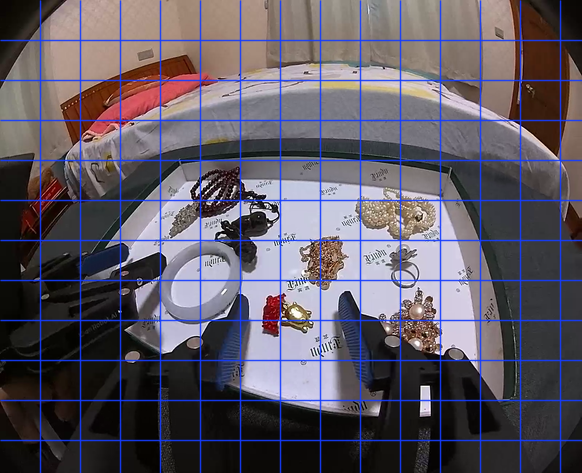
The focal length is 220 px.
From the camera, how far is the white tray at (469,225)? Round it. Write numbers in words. Fourteen centimetres.
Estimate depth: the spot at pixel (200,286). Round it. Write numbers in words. Sixteen centimetres.
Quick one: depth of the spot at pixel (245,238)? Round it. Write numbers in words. Seventeen centimetres.
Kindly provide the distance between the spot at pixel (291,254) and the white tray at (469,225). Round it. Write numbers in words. Fifteen centimetres.
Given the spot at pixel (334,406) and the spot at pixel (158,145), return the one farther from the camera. The spot at pixel (158,145).
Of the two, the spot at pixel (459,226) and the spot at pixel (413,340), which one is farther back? The spot at pixel (459,226).
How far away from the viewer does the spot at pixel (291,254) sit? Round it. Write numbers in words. Seventeen centimetres.
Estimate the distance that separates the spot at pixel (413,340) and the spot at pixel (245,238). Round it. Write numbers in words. Fourteen centimetres.
